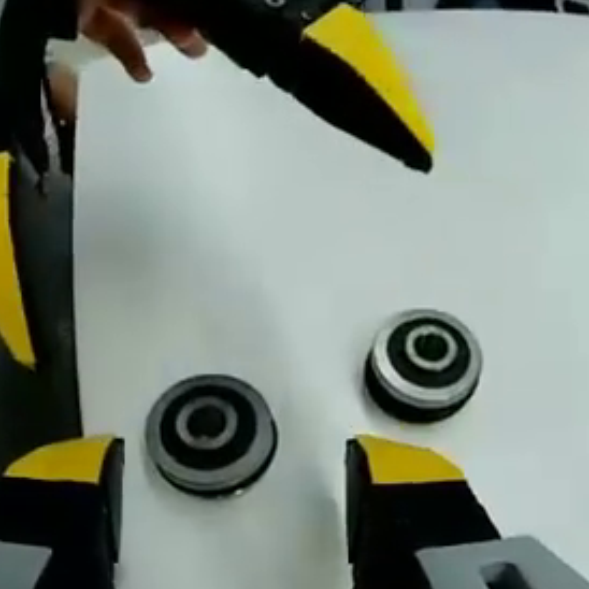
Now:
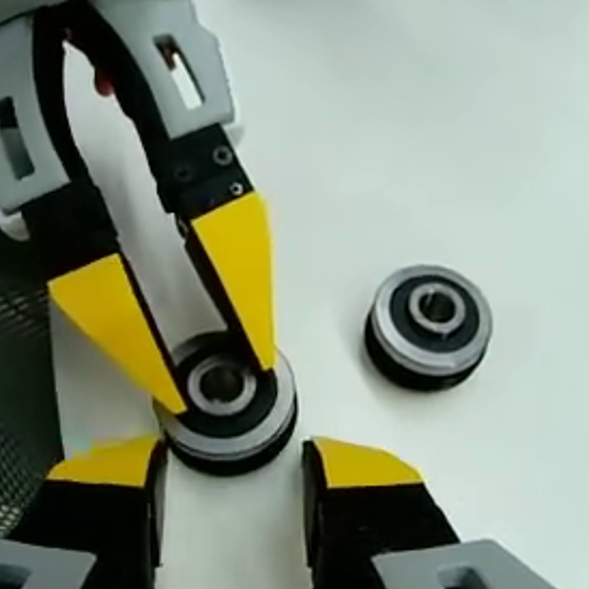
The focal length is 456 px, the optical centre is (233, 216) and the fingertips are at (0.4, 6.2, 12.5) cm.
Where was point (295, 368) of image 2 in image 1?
[297, 399]
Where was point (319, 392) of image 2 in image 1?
[320, 422]
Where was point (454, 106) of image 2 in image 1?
[459, 152]
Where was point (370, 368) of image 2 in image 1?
[369, 401]
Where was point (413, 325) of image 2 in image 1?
[409, 364]
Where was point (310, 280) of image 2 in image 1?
[316, 321]
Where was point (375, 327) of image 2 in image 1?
[373, 366]
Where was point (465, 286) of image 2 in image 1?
[457, 328]
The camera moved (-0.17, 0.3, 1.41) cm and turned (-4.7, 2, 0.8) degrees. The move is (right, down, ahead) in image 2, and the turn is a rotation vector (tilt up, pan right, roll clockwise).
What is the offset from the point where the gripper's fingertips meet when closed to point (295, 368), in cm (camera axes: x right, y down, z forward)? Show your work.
In image 1: (297, 399)
Lens distortion: too large to triangulate
Estimated depth ≈ 14.6 cm
Right of the camera ≈ 2.1 cm
Down from the camera ≈ 5.1 cm
From the fingertips = (right, down, depth) - fingertips = (2.1, 5.1, 14.6) - (0.4, 6.2, 12.5) = (1.7, -1.1, 2.1) cm
Would closing now pinch that exact spot? no
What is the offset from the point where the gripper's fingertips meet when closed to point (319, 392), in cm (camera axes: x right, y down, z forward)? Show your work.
In image 1: (320, 422)
Lens distortion: too large to triangulate
Estimated depth ≈ 13.9 cm
Right of the camera ≈ 2.8 cm
Down from the camera ≈ 5.8 cm
From the fingertips = (right, down, depth) - fingertips = (2.8, 5.8, 13.9) - (0.4, 6.2, 12.5) = (2.4, -0.4, 1.4) cm
Would closing now pinch that exact spot? maybe
